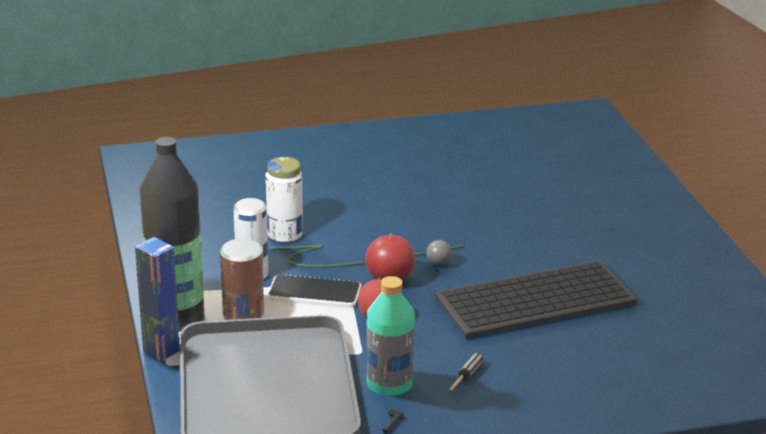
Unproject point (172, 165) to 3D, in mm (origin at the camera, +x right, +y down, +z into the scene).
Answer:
(-314, -78, 2299)

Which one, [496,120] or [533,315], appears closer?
[533,315]

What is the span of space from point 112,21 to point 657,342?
9.431 ft

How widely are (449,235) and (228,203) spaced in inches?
16.06

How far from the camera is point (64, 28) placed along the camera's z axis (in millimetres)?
4796

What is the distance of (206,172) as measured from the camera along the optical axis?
2884 millimetres

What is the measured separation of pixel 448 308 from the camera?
245.5cm

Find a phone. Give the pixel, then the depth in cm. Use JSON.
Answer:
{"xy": [314, 290], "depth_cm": 250.6}

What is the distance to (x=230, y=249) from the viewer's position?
239.5 cm

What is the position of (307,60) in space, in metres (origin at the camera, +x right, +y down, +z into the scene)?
(-0.250, -0.520, 5.111)

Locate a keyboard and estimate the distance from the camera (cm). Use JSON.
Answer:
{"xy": [534, 298], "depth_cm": 248.1}

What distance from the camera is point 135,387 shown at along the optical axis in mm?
3480

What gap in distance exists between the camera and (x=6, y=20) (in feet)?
15.464

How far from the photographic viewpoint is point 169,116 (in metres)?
4.722

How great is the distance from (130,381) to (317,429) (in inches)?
55.05

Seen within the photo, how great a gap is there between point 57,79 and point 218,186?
86.19 inches

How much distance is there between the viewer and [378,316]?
2.216 meters

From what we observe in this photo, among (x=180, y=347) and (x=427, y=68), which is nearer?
(x=180, y=347)

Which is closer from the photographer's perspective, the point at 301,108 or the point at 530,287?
the point at 530,287
